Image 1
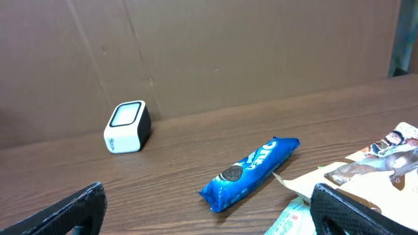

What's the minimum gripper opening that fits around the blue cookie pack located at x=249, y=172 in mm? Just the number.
48
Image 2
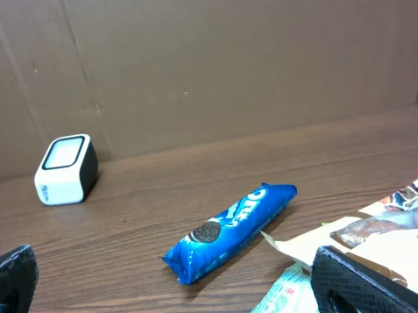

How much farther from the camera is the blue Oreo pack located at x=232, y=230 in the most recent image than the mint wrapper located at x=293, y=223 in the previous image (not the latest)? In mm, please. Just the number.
90
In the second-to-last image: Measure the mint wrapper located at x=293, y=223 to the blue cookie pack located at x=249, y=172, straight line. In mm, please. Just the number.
99
